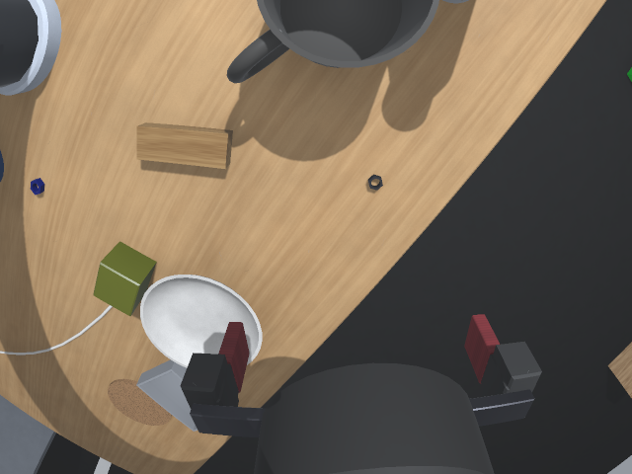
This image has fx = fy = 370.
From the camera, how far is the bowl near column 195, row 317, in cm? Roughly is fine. Somewhere near 32 cm.
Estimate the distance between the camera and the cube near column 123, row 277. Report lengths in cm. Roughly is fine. That's 26 cm.
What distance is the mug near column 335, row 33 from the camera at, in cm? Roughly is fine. Close to 21 cm.
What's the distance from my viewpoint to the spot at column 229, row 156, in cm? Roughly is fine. Around 25 cm.
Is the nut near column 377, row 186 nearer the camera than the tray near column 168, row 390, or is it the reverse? The nut, I think.
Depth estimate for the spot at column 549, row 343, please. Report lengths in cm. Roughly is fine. The camera is 150 cm from the spot at column 549, row 343.
